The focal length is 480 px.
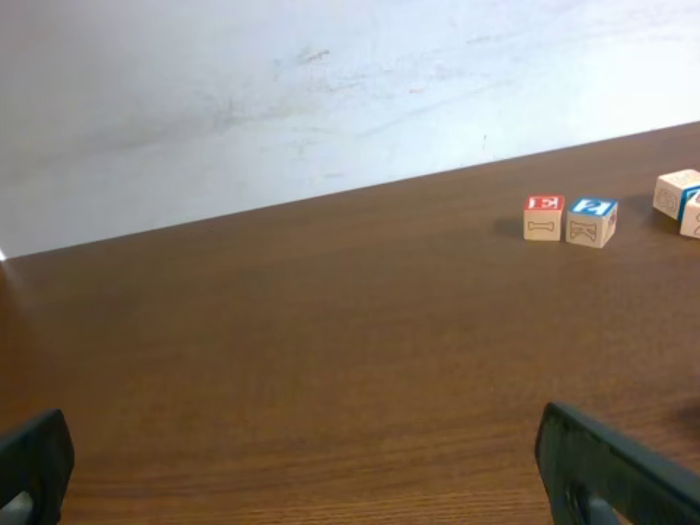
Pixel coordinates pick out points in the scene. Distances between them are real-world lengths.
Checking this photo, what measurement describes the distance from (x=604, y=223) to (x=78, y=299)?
528 mm

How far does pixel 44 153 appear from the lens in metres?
0.579

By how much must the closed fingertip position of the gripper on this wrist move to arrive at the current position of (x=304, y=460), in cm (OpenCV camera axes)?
(-1.9, 8.6, 19.0)

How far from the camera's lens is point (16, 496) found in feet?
0.240

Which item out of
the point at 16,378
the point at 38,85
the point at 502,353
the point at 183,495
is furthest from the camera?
the point at 38,85

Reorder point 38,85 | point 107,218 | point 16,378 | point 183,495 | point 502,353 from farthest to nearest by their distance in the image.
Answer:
point 107,218 → point 38,85 → point 16,378 → point 502,353 → point 183,495

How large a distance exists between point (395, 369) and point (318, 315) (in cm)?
9.5

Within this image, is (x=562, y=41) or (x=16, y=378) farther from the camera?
(x=562, y=41)

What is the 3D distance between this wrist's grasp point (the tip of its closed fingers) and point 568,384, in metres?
0.254

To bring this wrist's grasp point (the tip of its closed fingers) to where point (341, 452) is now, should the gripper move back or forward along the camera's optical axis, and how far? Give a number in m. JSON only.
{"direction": "forward", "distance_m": 0.190}

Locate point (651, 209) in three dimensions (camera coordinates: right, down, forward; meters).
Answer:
(0.270, -0.048, 0.449)

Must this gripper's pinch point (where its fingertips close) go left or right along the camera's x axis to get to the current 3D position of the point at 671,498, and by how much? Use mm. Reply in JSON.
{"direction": "right", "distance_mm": 52}

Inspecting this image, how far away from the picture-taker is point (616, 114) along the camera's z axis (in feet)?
1.913

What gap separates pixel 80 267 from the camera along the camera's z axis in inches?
22.77

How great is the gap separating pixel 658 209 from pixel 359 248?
0.270m

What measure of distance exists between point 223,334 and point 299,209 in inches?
9.40

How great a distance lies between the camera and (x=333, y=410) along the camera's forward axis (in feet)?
1.030

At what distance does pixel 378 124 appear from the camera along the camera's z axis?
57.8cm

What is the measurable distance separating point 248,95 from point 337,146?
0.123 metres

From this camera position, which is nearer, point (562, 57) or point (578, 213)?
point (578, 213)

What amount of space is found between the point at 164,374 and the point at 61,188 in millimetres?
381

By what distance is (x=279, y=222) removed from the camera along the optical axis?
579 mm

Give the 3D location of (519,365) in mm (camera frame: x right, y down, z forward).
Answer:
(110, 67, 320)

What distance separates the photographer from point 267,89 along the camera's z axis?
55.2 cm

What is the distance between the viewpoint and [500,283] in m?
0.397

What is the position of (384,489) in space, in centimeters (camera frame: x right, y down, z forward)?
(1.8, 12.4, 26.0)

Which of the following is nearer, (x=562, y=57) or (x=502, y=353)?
(x=502, y=353)
